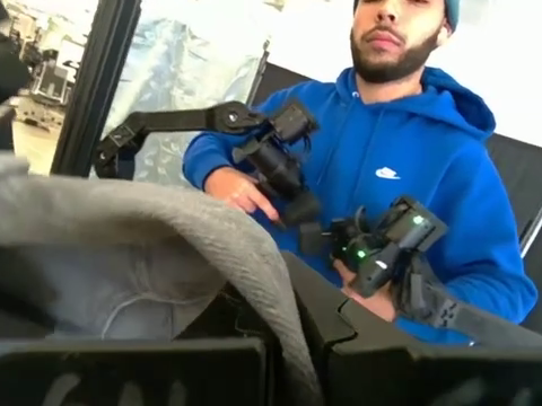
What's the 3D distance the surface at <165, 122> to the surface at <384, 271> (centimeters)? 43.2 centimeters
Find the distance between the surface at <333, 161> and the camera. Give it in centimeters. 74.6 centimeters
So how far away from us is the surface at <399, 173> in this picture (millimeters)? 712 millimeters
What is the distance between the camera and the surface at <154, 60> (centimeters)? 237.1 centimeters
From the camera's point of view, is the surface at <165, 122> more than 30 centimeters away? yep
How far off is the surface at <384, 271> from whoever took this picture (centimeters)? 54.3 centimeters
